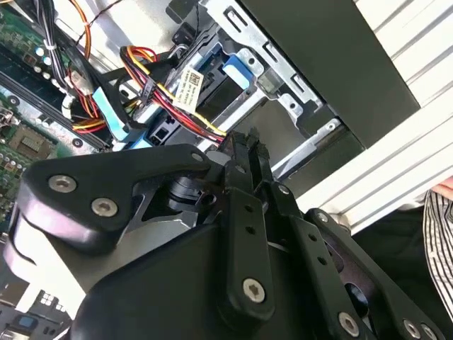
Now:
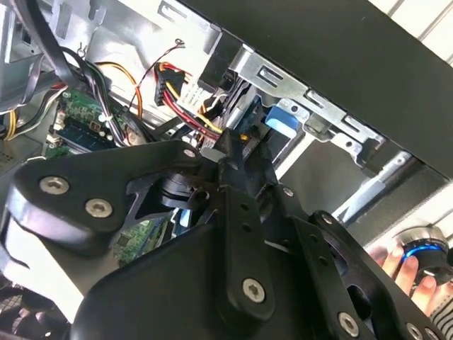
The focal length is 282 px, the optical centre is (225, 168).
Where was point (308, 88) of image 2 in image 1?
[267, 40]
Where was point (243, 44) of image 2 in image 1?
out of view
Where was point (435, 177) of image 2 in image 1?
[355, 144]
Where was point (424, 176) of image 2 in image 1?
[347, 142]
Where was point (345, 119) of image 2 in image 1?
[293, 77]
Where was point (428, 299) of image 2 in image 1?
hidden
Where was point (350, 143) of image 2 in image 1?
[294, 105]
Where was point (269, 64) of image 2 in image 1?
[236, 5]
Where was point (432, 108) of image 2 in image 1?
[363, 80]
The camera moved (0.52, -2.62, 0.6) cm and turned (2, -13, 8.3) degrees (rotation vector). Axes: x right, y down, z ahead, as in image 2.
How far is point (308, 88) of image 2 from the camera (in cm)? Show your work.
Same point in image 1: (267, 40)
Lens distortion: small
Corrected for the turn = (267, 40) rotated by (-2, 13, -8.3) degrees = (315, 36)
Disparity in y = 36 − 88 = -52 px
Pixels from centre = 36 − 168 = -132 px
Depth = (focal length × move down − pixels from centre × move ahead) ÷ disparity = (282 × (-2.62) − (-132) × 0.6) ÷ (-52) = (-738.84 − (-79.2)) ÷ (-52) = -659.64 ÷ (-52) = 12.7 cm
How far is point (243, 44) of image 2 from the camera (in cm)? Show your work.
Same point in image 1: out of view, so can't triangulate
Estimated depth ≈ 11.6 cm
